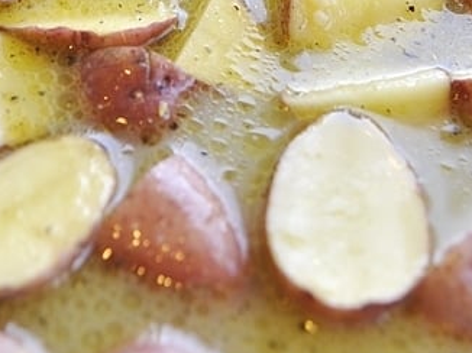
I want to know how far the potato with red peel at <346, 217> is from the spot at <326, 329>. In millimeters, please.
It comes to 26 millimeters.

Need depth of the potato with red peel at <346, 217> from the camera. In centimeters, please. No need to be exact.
42 centimeters, roughly.

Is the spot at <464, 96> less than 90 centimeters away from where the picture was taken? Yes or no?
Yes.

